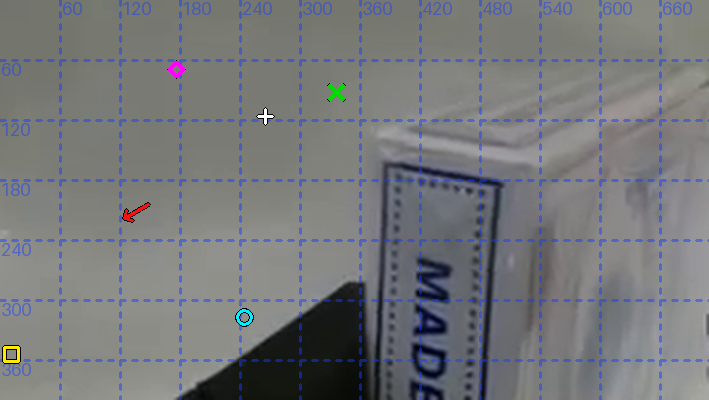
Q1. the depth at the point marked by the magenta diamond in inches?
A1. 6.1

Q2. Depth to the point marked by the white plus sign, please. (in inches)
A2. 6.2

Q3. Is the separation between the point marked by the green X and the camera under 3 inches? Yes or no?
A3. No.

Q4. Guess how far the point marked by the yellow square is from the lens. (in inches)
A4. 6.6

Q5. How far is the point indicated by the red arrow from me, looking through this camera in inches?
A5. 6.3

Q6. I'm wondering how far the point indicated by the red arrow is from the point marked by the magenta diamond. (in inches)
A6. 1.1

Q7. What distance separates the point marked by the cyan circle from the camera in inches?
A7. 6.6

